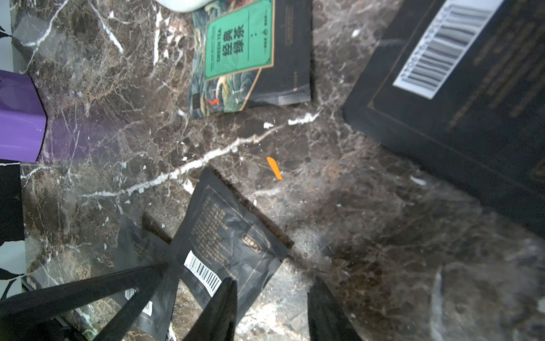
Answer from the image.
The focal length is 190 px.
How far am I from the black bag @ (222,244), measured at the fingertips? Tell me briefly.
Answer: Something like 5.0 cm.
